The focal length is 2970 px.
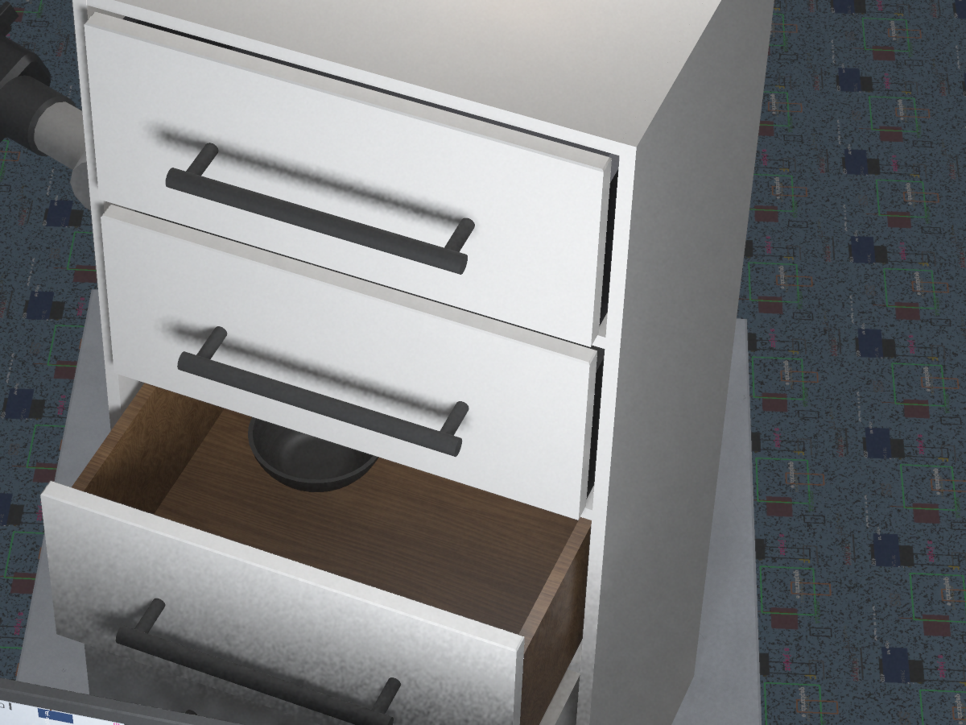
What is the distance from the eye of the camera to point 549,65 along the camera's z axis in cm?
153.2

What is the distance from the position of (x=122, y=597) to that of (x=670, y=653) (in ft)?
1.46

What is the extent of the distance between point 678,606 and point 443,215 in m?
0.52

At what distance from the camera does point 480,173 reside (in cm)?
152.4

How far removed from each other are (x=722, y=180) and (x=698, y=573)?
0.40 m

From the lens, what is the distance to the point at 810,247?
12.329 feet

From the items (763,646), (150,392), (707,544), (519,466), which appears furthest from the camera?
(763,646)

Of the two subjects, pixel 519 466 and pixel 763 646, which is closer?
pixel 519 466

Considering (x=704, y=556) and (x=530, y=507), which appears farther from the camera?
(x=704, y=556)

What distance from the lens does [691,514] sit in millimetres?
1932

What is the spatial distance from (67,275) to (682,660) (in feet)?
5.83

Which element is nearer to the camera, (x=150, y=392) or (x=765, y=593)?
(x=150, y=392)

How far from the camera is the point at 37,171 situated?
3823mm

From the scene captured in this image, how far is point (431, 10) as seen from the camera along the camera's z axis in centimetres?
156.2

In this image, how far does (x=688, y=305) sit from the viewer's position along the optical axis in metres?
1.73

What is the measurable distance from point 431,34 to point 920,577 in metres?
1.94

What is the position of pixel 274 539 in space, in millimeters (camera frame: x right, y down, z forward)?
(-129, 109, 1836)

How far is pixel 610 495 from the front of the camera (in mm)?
1673

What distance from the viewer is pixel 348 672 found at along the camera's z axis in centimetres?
169.1

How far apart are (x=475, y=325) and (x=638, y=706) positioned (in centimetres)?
44.2

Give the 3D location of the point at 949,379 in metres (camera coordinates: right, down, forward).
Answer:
(0.565, 0.020, 3.596)

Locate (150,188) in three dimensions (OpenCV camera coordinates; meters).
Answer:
(-0.183, -0.095, 1.628)

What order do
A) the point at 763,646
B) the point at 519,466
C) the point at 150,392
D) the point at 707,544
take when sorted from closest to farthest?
the point at 519,466 < the point at 150,392 < the point at 707,544 < the point at 763,646
